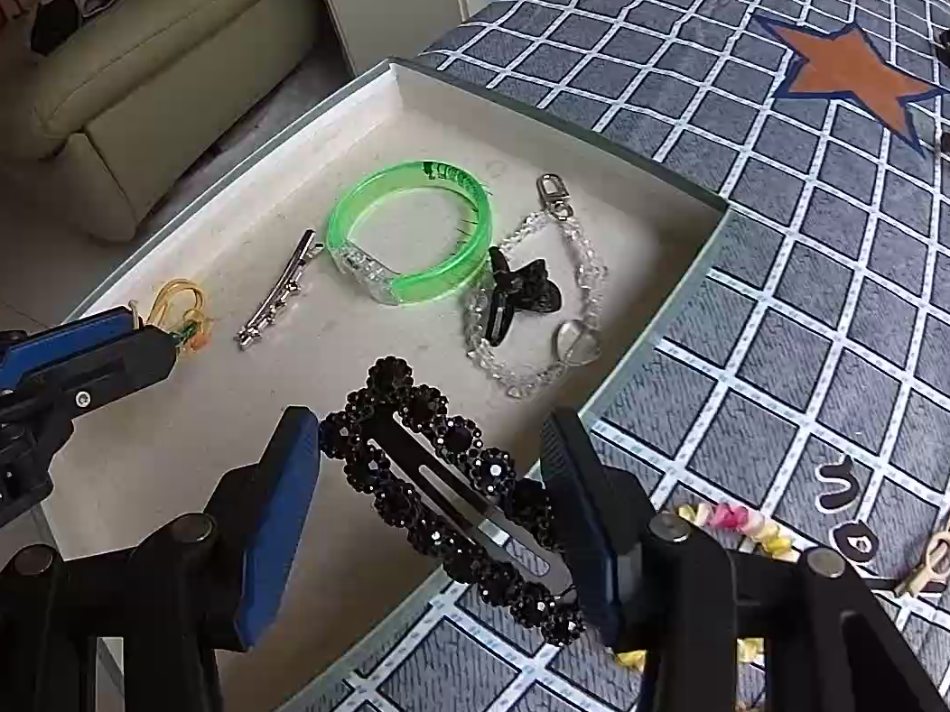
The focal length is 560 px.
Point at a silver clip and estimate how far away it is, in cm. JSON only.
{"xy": [280, 299], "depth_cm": 25.1}
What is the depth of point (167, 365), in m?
0.169
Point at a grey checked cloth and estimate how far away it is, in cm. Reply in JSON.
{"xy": [848, 299], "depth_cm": 19.5}
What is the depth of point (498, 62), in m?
0.342
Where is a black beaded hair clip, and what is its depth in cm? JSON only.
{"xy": [443, 478], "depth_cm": 11.4}
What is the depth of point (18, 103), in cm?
70.6
